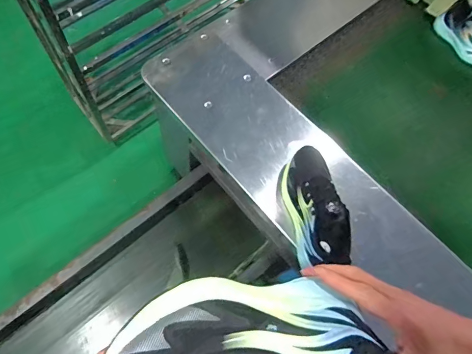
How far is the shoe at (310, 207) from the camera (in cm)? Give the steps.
Edge pixels: (302, 146), (338, 264)
Actual size across the line of sight ≈ 24.3 cm
Apparent size = √((338 - 302)² + (264 - 146)²) = 123 px
Focal length ≈ 360 px
Depth = focal length × actual size / apparent size = 360 × 24.3 / 123 = 71.1 cm
